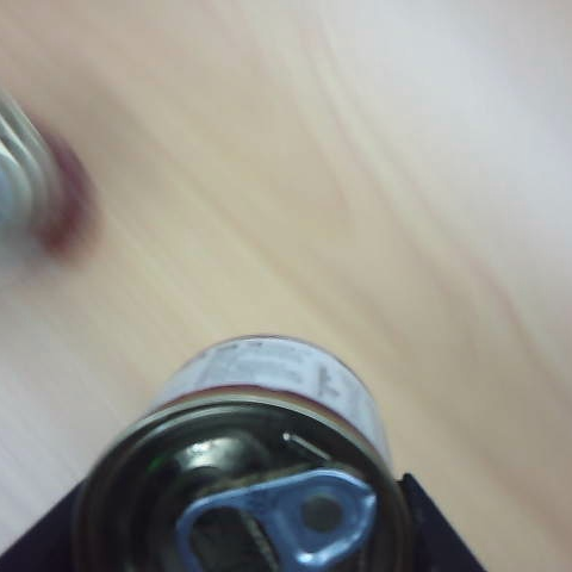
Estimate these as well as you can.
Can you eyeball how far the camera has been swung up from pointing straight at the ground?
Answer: ~2°
